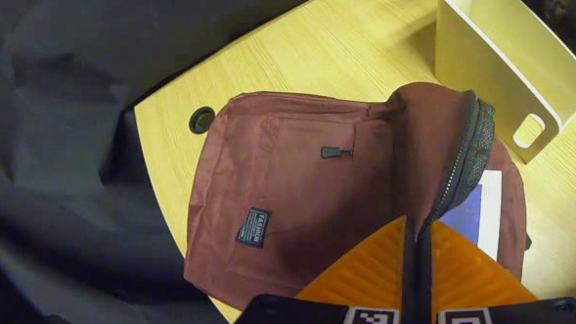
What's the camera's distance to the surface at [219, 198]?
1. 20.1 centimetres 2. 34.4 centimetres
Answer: 2. 34.4 centimetres
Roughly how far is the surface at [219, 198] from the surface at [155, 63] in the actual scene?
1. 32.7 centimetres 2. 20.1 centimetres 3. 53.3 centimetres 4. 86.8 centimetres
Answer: 1. 32.7 centimetres
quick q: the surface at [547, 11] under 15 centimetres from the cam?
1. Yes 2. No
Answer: 2. No
